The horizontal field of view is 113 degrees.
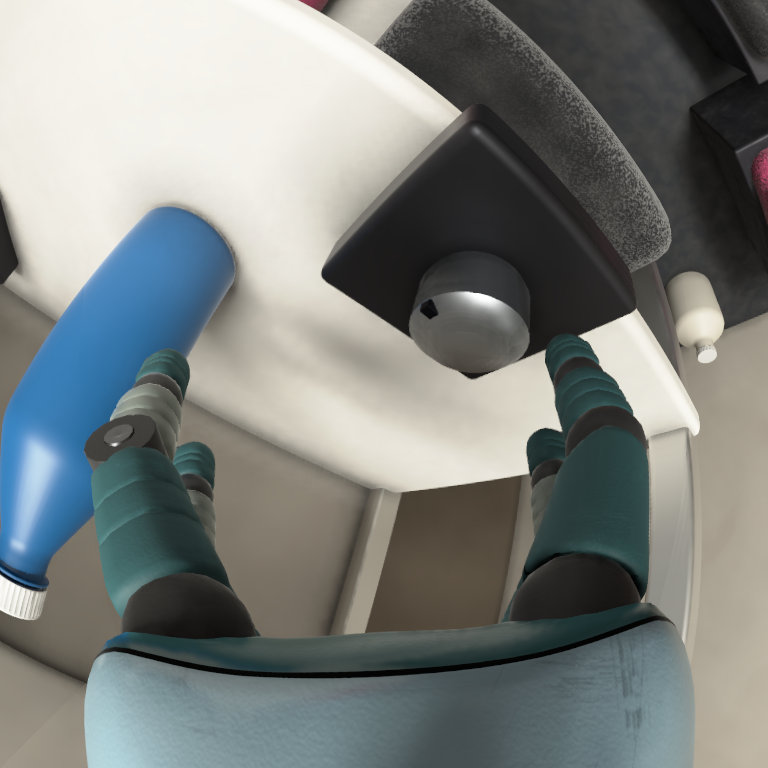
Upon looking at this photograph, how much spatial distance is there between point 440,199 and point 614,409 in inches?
3.36

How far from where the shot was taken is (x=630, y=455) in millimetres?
60

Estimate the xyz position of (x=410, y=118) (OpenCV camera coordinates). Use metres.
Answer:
(0.010, -0.097, 0.119)

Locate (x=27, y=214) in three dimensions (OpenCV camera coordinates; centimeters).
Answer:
(-29.0, -13.8, 19.9)

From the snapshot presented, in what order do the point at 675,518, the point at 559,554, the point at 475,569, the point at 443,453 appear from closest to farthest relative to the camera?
the point at 559,554, the point at 675,518, the point at 443,453, the point at 475,569

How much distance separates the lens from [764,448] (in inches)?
30.64

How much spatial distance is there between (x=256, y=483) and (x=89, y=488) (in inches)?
13.75

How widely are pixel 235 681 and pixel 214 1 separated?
182mm

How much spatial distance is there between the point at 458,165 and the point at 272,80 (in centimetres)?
8.2

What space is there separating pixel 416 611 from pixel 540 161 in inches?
51.52

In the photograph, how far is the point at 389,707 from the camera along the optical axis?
0.02 meters

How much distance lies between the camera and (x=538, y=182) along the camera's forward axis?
0.340 ft

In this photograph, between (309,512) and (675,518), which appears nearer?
(675,518)

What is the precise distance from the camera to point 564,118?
20.4 cm

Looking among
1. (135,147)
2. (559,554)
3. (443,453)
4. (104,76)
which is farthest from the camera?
(443,453)

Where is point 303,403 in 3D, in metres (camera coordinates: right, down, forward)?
(-0.075, 0.018, 0.355)

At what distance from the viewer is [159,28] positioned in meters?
0.09

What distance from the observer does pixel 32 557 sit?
4.23 inches

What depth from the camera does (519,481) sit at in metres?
1.61

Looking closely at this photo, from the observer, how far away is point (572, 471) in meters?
0.06

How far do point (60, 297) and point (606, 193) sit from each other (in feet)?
1.70

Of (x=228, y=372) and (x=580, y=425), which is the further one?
(x=228, y=372)

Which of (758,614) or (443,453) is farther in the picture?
(758,614)
